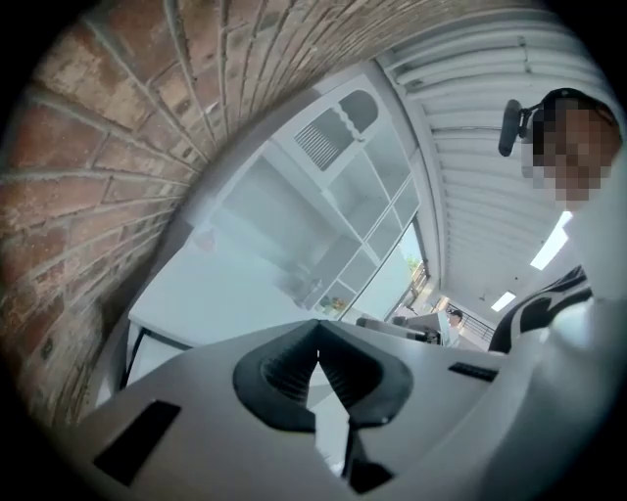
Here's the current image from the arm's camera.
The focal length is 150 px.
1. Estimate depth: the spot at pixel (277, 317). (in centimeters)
roughly 54.6 cm
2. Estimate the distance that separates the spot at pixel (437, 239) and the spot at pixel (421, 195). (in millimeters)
roughly 1094 mm
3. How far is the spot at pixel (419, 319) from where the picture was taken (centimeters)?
roughly 20.0 cm
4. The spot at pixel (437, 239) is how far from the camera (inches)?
roughly 89.7 in
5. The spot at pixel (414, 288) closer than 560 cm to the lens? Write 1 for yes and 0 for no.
1
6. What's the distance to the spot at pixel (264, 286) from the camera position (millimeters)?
roughly 716 mm
